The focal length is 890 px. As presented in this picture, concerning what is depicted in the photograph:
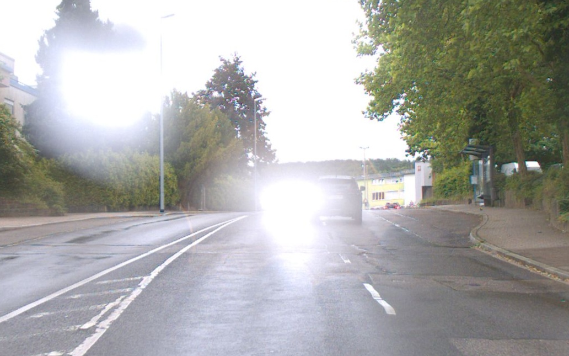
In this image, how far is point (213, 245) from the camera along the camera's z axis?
788 inches

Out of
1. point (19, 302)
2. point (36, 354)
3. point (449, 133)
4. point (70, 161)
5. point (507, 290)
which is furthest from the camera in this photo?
point (449, 133)

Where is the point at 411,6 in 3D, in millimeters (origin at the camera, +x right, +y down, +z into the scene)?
(3563, -4601, 25171)

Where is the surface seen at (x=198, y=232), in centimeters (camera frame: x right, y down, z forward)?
(-244, 147, 2528)

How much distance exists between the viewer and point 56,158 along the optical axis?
45724mm

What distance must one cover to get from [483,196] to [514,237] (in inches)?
1004

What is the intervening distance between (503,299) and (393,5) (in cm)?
1678

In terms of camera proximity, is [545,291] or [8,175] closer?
[545,291]

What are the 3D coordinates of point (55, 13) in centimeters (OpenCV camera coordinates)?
(-1298, -888, 5012)

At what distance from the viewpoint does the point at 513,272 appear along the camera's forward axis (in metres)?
15.3

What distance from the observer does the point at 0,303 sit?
10.9 meters

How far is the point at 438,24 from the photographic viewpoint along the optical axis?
972 inches

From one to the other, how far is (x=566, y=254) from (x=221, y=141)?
168 feet

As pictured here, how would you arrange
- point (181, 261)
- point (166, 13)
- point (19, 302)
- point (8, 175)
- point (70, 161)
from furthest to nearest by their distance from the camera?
point (166, 13), point (70, 161), point (8, 175), point (181, 261), point (19, 302)

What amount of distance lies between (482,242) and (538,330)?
11.5 metres

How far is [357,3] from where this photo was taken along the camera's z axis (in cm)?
2838

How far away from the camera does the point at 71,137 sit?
46.3 meters

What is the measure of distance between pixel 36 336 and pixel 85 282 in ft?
15.3

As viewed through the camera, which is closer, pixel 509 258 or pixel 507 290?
pixel 507 290

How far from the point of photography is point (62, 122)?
45.3m

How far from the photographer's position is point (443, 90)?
41967 mm

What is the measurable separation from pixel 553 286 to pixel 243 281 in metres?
4.55
